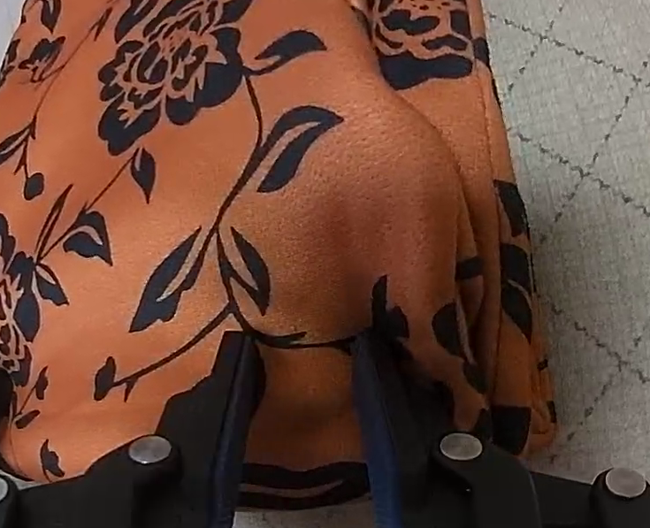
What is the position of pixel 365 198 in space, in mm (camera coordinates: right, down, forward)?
(8, -13, 107)

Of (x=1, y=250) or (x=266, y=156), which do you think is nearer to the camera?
(x=266, y=156)

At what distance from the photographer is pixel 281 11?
0.136 metres

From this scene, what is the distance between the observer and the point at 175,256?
0.135 metres

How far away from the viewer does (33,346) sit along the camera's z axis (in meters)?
0.166

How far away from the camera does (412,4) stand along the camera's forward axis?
0.411 ft

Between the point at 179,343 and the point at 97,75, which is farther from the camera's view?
the point at 97,75

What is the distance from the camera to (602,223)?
0.127 metres

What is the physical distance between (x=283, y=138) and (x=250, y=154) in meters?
0.010

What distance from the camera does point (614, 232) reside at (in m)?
0.125

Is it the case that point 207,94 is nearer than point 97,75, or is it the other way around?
point 207,94

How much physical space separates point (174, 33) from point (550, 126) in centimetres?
12.3

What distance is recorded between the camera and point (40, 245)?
0.549ft

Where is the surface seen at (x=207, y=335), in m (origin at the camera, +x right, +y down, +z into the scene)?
(-0.028, 0.018, 0.129)

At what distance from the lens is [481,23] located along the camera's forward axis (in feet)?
0.406

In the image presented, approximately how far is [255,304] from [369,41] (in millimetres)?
66

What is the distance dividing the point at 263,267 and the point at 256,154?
0.027 metres

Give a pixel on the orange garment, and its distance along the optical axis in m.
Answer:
(200,126), 0.140 m
